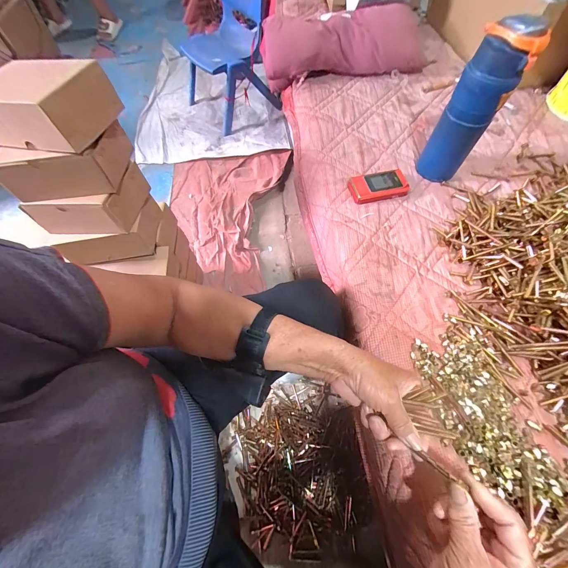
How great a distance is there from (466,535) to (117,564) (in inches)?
11.86

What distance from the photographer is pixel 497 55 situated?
1.186 ft

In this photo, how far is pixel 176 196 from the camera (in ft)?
3.53

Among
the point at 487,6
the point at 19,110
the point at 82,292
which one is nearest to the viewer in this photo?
the point at 82,292

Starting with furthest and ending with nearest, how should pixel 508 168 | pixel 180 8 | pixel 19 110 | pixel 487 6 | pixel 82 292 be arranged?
pixel 180 8 > pixel 487 6 > pixel 508 168 > pixel 19 110 > pixel 82 292

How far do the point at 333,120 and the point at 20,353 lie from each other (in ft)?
2.12

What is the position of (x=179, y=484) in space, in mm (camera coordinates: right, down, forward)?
(-116, 223, 306)

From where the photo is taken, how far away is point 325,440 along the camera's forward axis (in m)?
0.71

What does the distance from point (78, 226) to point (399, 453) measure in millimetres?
654

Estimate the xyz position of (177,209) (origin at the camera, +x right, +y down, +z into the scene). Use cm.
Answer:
(-41.5, -28.9, 107.3)

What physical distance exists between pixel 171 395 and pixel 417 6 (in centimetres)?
116.6

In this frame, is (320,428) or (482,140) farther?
(320,428)

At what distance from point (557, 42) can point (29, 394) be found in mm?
1032

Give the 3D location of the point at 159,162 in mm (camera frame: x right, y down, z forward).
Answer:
(-531, -517, 1170)

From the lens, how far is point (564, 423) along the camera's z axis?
342 millimetres

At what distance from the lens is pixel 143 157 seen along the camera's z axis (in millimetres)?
1187

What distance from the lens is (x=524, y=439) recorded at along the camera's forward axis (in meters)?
0.34

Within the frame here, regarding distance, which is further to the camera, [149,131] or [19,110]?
[149,131]

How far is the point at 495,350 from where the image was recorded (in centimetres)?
38.3

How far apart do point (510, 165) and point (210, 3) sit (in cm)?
186.8

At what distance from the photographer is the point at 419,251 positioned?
0.46 meters

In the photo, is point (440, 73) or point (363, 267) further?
point (440, 73)

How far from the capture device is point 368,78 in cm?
67.5
